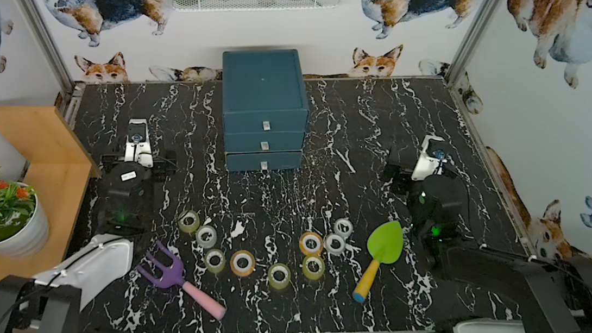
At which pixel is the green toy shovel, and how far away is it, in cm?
(385, 245), 91.4 cm
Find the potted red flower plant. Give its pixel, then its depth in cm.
(8, 220), 76.7 cm
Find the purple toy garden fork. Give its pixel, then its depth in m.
(171, 275), 0.867 m
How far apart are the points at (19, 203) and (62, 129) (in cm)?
16.2
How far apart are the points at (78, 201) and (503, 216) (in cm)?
98.5
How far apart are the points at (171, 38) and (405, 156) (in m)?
0.716
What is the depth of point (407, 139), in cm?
109.9
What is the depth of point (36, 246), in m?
0.795
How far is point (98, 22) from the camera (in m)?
1.106
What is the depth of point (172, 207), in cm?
97.5
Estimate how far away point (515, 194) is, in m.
1.022
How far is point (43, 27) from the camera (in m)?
1.081
